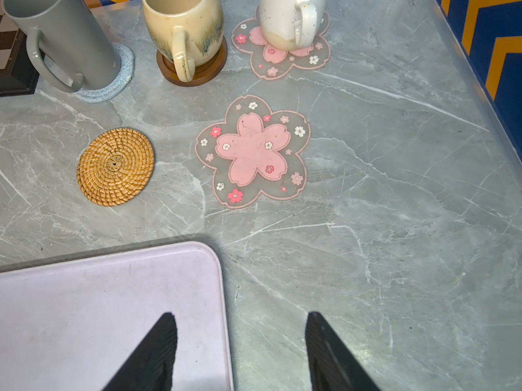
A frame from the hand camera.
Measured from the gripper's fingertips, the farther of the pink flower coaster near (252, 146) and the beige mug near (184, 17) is the beige mug.
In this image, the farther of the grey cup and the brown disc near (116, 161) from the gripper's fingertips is the grey cup.
